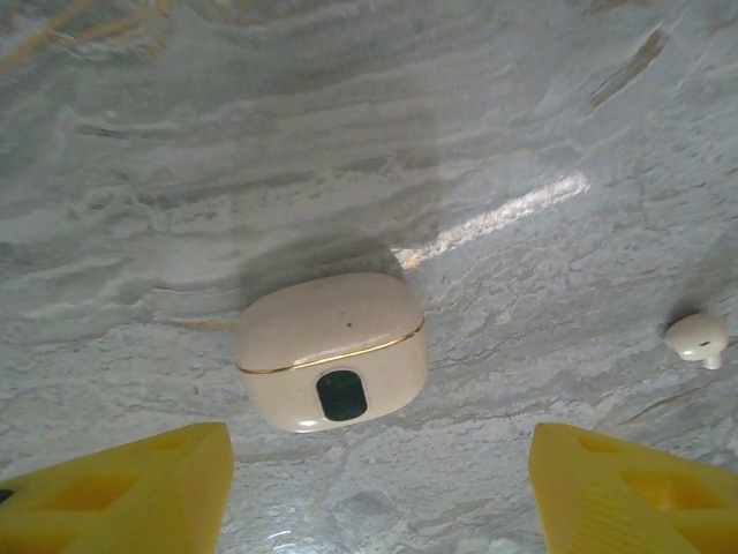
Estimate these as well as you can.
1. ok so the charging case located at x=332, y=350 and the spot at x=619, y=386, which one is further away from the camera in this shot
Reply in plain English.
The spot at x=619, y=386 is further away.
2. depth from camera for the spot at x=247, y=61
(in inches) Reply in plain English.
That's 4.1 inches.
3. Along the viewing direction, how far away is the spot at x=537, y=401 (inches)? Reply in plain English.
Depth: 6.6 inches.
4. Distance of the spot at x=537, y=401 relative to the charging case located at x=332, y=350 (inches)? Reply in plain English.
Just about 3.7 inches.
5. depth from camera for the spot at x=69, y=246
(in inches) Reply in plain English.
It's about 4.6 inches away.
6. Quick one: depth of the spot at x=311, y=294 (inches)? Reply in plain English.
Maybe 4.7 inches.
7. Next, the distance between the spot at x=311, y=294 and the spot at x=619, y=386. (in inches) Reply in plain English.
The distance is about 5.0 inches.
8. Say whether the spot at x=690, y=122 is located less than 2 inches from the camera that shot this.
no
